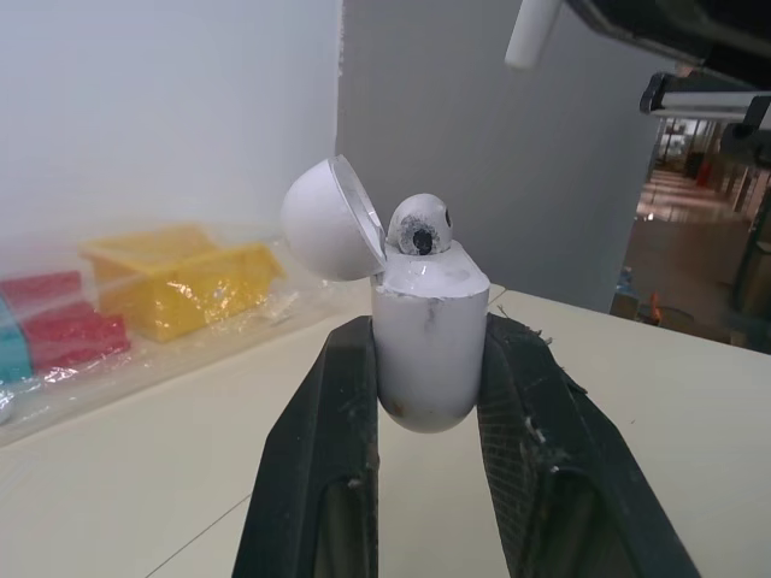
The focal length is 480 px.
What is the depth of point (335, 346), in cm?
8.1
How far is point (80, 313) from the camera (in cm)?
39.8
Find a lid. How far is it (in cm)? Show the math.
Position in the image: (330, 223)
Edge pixels: (305, 173), (357, 278)
Size in the image = sqrt((357 - 305)^2 + (278 - 173)^2) = 117 px
True size ≈ 1.9 cm
Distance from the camera = focal length * true size / size in the image = 480 * 1.9 / 117 = 7.8 cm
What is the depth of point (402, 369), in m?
0.08
